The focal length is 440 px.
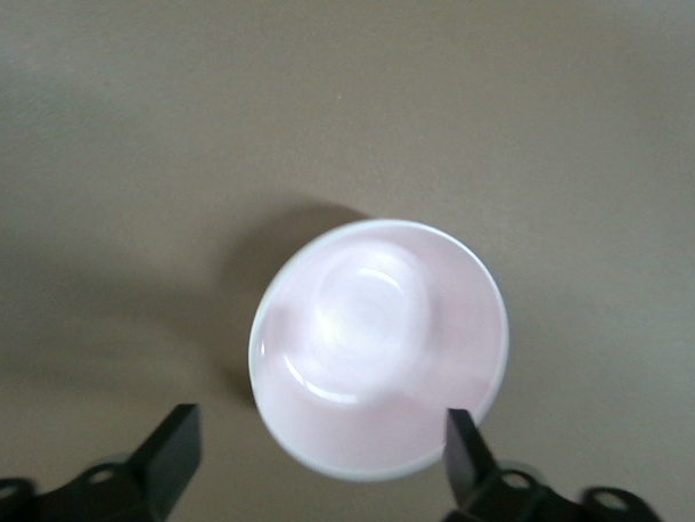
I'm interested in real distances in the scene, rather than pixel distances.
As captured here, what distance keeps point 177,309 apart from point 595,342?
258mm

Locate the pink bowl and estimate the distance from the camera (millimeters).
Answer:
(376, 345), 229 millimeters

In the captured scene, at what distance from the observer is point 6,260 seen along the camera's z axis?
197mm

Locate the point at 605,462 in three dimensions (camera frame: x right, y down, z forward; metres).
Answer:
(0.182, 0.142, 0.305)

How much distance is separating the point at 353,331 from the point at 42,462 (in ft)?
0.54

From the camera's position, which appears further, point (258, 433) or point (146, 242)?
point (258, 433)

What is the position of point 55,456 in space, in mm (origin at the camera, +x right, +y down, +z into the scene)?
(-144, 96, 215)

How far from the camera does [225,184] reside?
0.705 ft

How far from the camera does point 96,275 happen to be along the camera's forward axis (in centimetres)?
20.7

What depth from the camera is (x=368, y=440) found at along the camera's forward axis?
0.22 meters

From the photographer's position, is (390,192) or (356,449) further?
(390,192)

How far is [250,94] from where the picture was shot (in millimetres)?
211

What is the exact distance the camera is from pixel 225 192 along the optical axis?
0.707 feet

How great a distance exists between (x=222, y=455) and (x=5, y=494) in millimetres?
146

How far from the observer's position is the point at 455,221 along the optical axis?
24.7 centimetres

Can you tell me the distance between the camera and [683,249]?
291 millimetres

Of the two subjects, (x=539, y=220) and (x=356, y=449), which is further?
(x=539, y=220)

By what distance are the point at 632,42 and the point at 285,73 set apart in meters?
0.20
